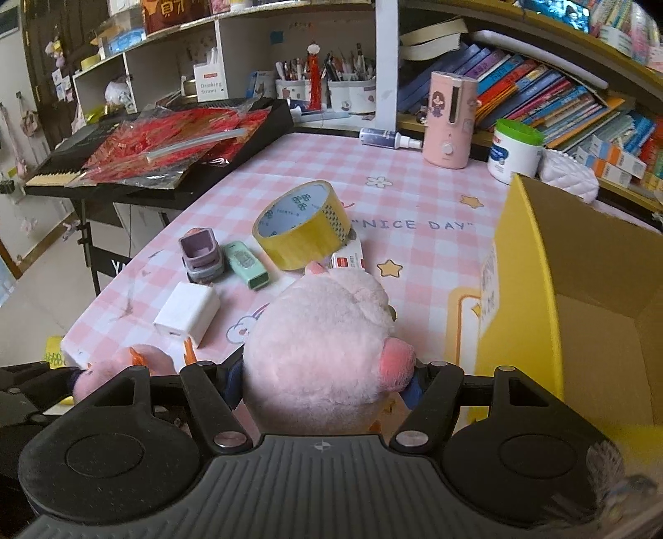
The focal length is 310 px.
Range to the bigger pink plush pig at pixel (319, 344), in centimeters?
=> about 10.6 centimeters
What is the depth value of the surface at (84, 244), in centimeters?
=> about 101.5 centimeters
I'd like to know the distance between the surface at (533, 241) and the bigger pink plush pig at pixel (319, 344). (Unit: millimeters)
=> about 154 millimeters
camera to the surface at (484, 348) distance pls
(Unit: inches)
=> about 8.6 inches
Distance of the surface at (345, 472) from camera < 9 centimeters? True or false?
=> true
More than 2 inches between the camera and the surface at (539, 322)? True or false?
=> true
